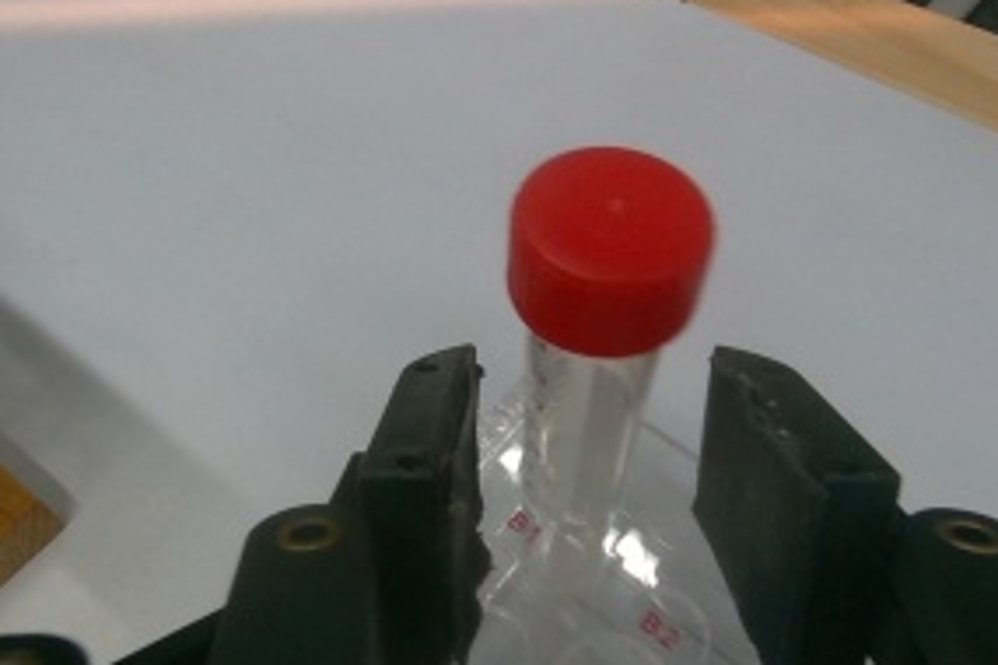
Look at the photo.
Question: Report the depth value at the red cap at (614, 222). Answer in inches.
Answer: 2.9 inches

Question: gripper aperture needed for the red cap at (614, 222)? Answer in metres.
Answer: 0.019 metres

